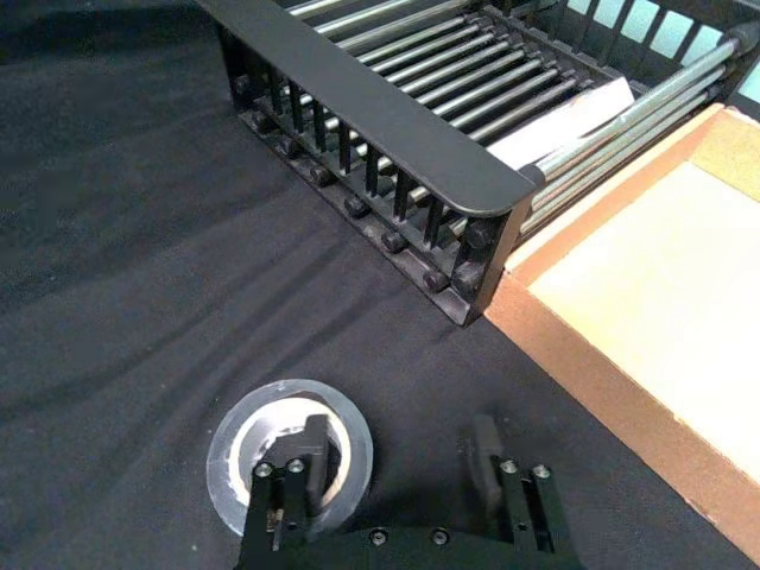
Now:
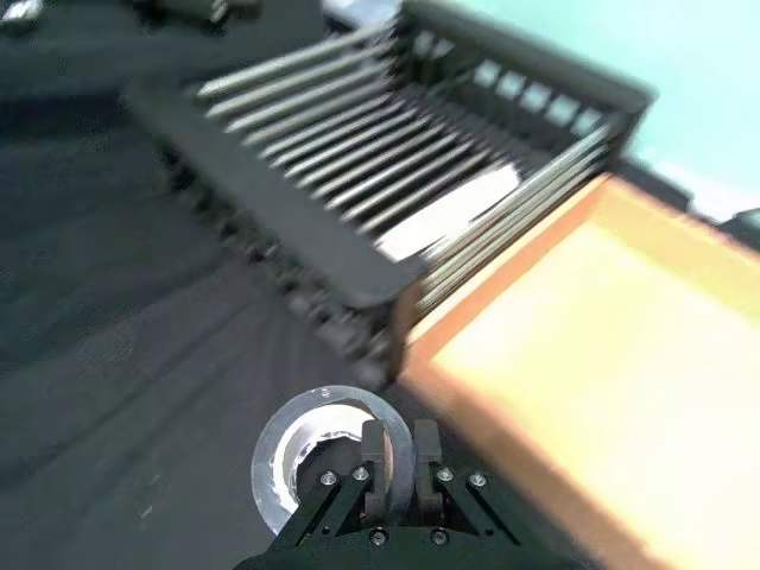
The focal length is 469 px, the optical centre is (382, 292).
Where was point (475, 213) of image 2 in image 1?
[586, 129]
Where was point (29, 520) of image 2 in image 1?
[97, 434]
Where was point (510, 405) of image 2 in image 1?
[606, 350]
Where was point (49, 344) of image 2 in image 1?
[109, 261]
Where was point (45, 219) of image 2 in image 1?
[101, 134]
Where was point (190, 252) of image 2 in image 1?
[253, 174]
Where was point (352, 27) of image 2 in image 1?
out of view
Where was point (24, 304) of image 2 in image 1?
[83, 219]
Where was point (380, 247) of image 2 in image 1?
[490, 153]
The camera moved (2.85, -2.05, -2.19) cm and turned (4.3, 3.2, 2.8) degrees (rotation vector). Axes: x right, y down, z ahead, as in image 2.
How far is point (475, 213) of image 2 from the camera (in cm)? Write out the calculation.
Match in image 1: (586, 129)
Lens distortion: small
Corrected for the turn = (586, 129) rotated by (-4.3, -3.2, -2.8) degrees = (544, 162)
Parallax in x = 544 - 475 = 69 px
Pixels from centre = 544 - 382 = 162 px
Depth = (focal length * move right - pixels from centre * move ahead) / parallax = (469 * 2.85 - 162 * (-2.19)) / 69 = (1336.65 - (-354.78)) / 69 = 1691.43 / 69 = 24.5 cm
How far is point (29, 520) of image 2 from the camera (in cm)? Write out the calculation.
Match in image 1: (97, 434)
Lens distortion: small
Corrected for the turn = (97, 434) rotated by (-4.3, -3.2, -2.8) degrees = (60, 495)
Parallax in x = 60 - 29 = 31 px
Pixels from centre = 60 - 382 = -322 px
Depth = (focal length * move right - pixels from centre * move ahead) / parallax = (469 * 2.85 - (-322) * (-2.19)) / 31 = (1336.65 - 705.18) / 31 = 631.47 / 31 = 20.4 cm
